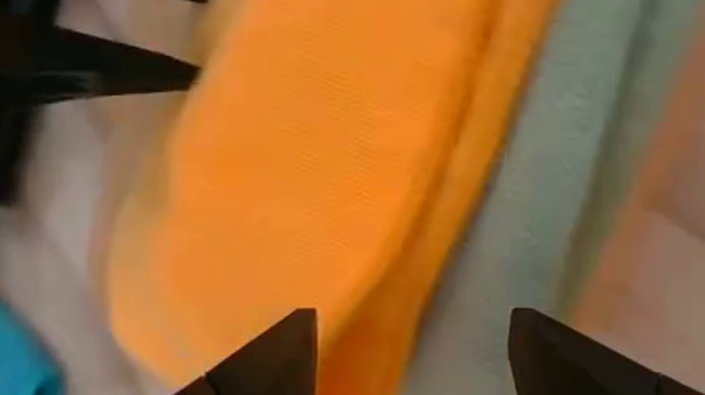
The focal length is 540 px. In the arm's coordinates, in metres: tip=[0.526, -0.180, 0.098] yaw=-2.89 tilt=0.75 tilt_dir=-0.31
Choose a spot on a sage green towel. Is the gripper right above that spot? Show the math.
Sage green towel: at (572, 219)
Where the gripper would land: (560, 297)
Offset right in the image ≈ 0.004 m
Offset up in the image ≈ 0.025 m
Image right, in the arm's axes = (cos(yaw), sin(yaw)) = (cos(-2.89), sin(-2.89)) = (-0.969, -0.249)
Image up, in the arm's axes = (-sin(yaw), cos(yaw)) = (0.249, -0.969)
Move = offset right × image right + offset up × image up = 0.004 × (-0.969, -0.249) + 0.025 × (0.249, -0.969) = (0.002, -0.025) m
Target = tip + move = (0.526, -0.180) + (0.002, -0.025) = (0.528, -0.205) m
Distance to move = √(0.002² + (-0.025)²) = 0.025 m
Lined up (within 0.02 m)? 0.025 ≥ 0.02, so no
